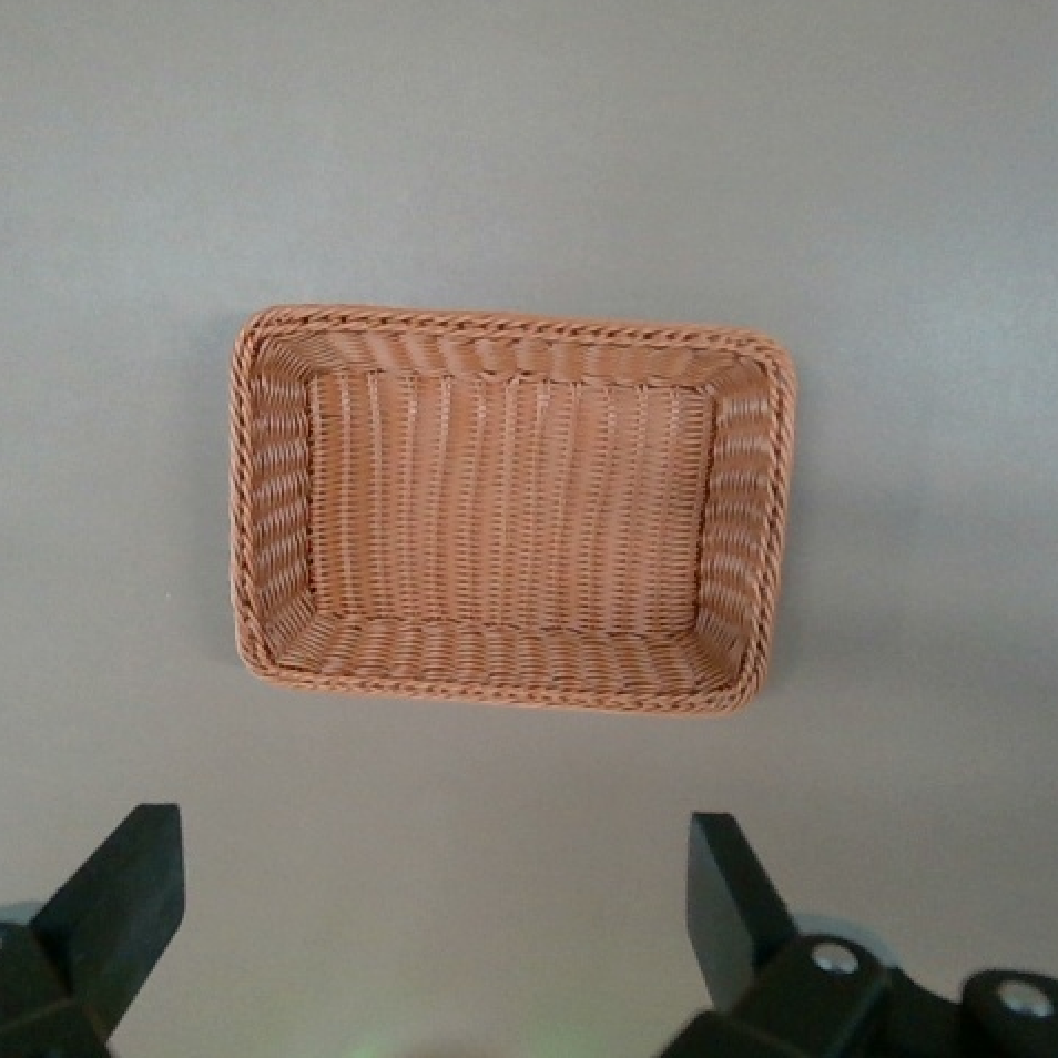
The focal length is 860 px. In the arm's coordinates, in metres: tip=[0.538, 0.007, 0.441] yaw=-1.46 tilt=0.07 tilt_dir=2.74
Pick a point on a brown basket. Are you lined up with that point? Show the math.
Brown basket: at (495, 509)
Where the gripper would land: (499, 528)
Error right in the picture ≈ -0.003 m
Error up in the picture ≈ 0.013 m
Picture right, in the arm's axes = (cos(yaw), sin(yaw)) = (cos(-1.46), sin(-1.46)) = (0.111, -0.994)
Picture up, in the arm's axes = (-sin(yaw), cos(yaw)) = (0.994, 0.111)
Move = error right × picture right + error up × picture up = -0.003 × (0.111, -0.994) + 0.013 × (0.994, 0.111) = (0.013, 0.004) m
New position = tip + move = (0.538, 0.007) + (0.013, 0.004) = (0.551, 0.011) m
Length of the move = √(0.013² + 0.004²) = 0.014 m
Lined up (within 0.02 m)? 0.014 < 0.02, so yes
